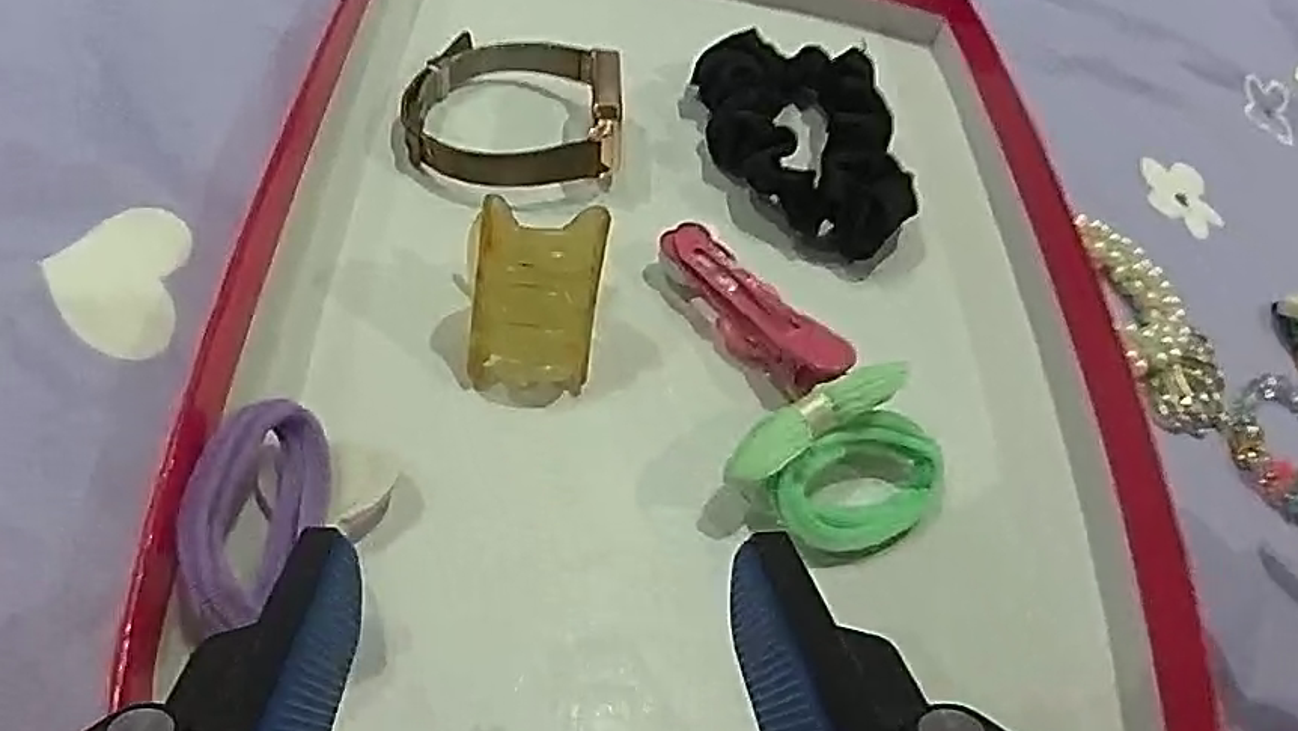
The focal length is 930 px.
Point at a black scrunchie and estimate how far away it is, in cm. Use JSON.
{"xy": [842, 207], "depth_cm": 23.7}
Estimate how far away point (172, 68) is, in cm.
23.8
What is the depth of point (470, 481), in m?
0.189
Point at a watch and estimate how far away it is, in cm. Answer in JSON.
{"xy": [583, 159], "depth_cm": 23.5}
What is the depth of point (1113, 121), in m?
0.321
